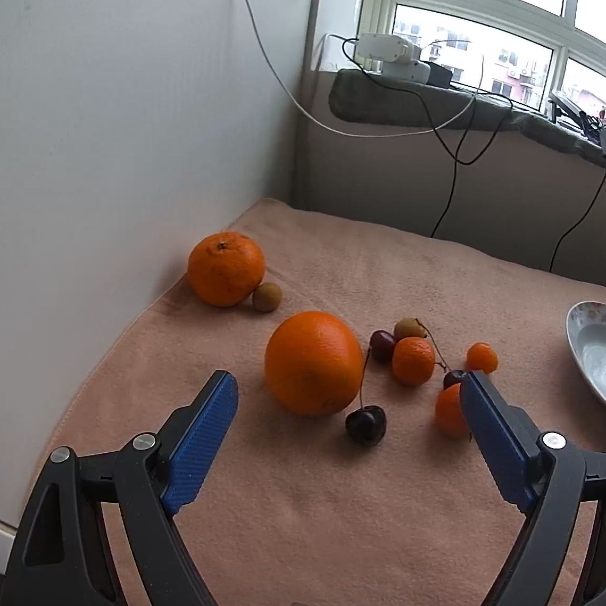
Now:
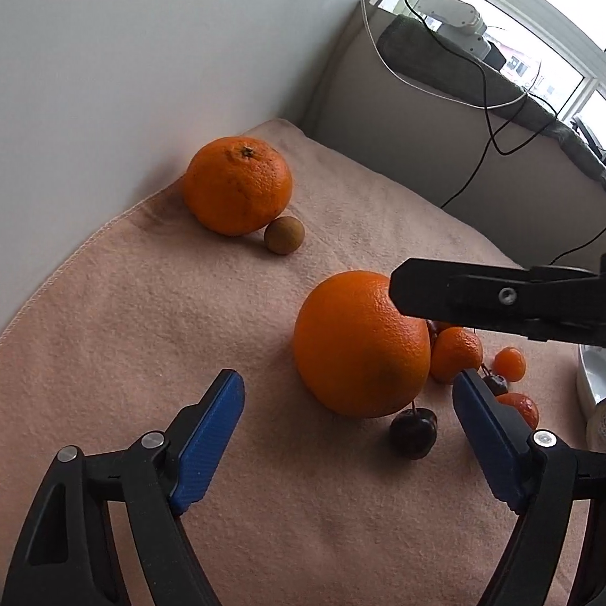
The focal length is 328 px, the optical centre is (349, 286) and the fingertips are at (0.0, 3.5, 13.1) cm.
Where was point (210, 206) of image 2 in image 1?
[206, 289]
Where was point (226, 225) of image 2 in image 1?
[220, 300]
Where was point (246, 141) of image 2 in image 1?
[221, 236]
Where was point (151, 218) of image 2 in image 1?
[171, 306]
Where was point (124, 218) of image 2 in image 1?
[151, 310]
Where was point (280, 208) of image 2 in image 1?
[257, 278]
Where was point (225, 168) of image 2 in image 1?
[208, 261]
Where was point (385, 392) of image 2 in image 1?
[317, 392]
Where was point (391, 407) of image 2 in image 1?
[328, 403]
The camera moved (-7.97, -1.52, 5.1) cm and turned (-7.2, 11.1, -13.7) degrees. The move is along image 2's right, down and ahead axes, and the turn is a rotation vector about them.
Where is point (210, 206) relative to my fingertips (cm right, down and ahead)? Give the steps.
Match in image 1: (206, 289)
Lens distortion: noticeable, but triangulation still works here
Corrected for the turn = (206, 289) rotated by (7.2, -11.1, 13.7) degrees = (129, 199)
Parallax in x = 129 - 210 = -81 px
Pixels from centre = 129 - 349 = -220 px
Depth = (focal length * move right - pixels from centre * move ahead) / parallax = (328 * (-7.97) - (-220) * 5.1) / (-81) = (-2614.16 - (-1122)) / (-81) = -1492.16 / (-81) = 18.4 cm
Right of the camera: about -8.5 cm
Down from the camera: about -4.9 cm
Offset = (right, down, depth) - fingertips = (-8.5, -4.9, 18.4) - (0.0, 3.5, 13.1) = (-8.5, -8.4, 5.3) cm
Would the fingertips close on that exact spot? no
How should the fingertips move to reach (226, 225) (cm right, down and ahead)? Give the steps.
Match in image 1: (220, 300)
Lens distortion: small
Corrected for the turn = (220, 300) rotated by (7.2, -11.1, 13.7) degrees = (144, 216)
Parallax in x = 144 - 226 = -82 px
Pixels from centre = 144 - 349 = -205 px
Depth = (focal length * move right - pixels from centre * move ahead) / parallax = (328 * (-7.97) - (-205) * 5.1) / (-82) = (-2614.16 - (-1045.5)) / (-82) = -1568.66 / (-82) = 19.1 cm
Right of the camera: about -7.5 cm
Down from the camera: about -3.8 cm
Offset = (right, down, depth) - fingertips = (-7.5, -3.8, 19.1) - (0.0, 3.5, 13.1) = (-7.5, -7.3, 6.0) cm
Would the fingertips close on that exact spot? no
